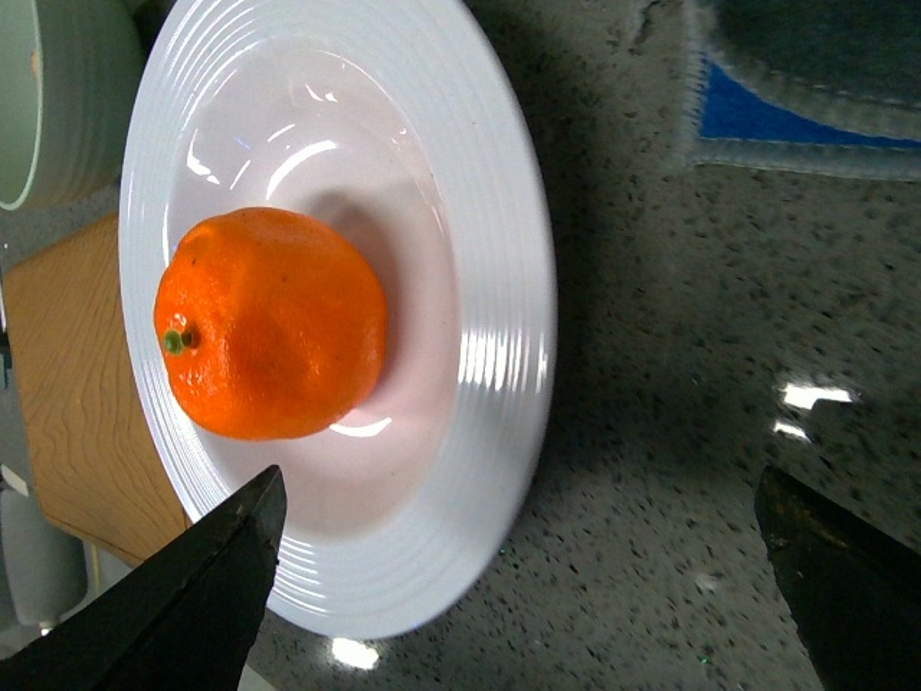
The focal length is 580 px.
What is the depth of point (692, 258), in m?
0.131
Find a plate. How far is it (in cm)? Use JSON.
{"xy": [366, 115], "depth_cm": 17.2}
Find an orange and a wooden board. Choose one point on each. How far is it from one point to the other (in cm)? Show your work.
Orange: pixel (269, 308), depth: about 15.1 cm
Wooden board: pixel (104, 488), depth: about 37.1 cm
Offset across the image: about 20.9 cm
Depth offset = 37.1 - 15.1 = 22.0 cm
Distance = sqrt(offset across the image^2 + depth offset^2) = sqrt(20.9^2 + 22.0^2) = 30.3 cm
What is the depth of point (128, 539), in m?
0.354
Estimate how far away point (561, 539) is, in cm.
16.4
